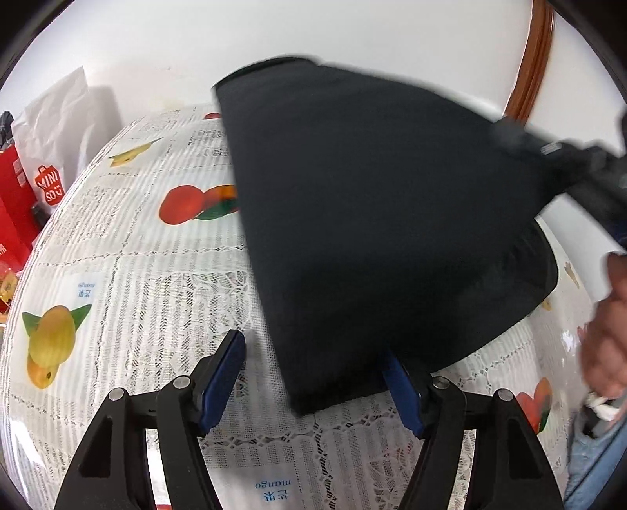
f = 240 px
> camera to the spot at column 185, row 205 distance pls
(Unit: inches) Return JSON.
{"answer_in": 6.8}
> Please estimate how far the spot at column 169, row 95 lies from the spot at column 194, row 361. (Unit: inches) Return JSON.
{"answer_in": 20.0}
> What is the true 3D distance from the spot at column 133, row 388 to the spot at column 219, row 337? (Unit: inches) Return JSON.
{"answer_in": 2.3}
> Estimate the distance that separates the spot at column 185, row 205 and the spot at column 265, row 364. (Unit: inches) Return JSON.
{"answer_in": 5.5}
